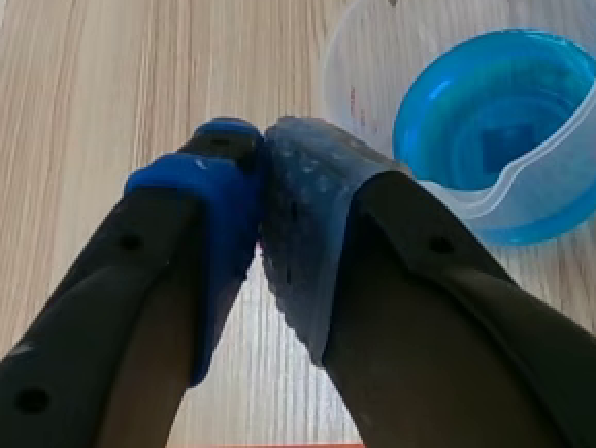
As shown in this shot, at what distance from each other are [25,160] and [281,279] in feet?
1.237

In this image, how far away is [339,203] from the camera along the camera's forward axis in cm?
10.5

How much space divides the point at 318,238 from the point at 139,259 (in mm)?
31

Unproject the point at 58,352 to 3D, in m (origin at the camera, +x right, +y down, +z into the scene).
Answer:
(-0.022, 0.012, 0.072)

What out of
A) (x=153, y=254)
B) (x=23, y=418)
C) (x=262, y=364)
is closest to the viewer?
(x=23, y=418)

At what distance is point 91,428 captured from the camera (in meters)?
0.065

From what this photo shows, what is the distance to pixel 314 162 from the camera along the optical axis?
0.372ft

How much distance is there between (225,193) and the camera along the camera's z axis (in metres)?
0.107

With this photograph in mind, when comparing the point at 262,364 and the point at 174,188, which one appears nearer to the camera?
the point at 174,188

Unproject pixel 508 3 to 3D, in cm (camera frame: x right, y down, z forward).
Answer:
(7.3, -7.8, 29.4)

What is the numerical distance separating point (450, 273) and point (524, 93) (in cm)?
24.8

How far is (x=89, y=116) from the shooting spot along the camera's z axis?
454 mm

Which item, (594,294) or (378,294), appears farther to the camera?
(594,294)

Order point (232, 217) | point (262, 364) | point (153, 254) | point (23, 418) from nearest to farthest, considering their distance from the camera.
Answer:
point (23, 418) → point (153, 254) → point (232, 217) → point (262, 364)

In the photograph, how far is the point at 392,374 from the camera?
0.098m

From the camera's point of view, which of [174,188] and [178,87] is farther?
[178,87]

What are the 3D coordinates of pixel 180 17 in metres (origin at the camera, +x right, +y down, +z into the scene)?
(-0.067, -0.117, 0.449)

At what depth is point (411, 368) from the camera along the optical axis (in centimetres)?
9.3

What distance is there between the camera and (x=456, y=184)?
317 millimetres

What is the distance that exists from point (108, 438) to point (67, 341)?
0.034ft

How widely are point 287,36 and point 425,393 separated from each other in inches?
13.28

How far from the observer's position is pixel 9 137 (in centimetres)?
48.0

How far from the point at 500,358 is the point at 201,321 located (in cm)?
4.2
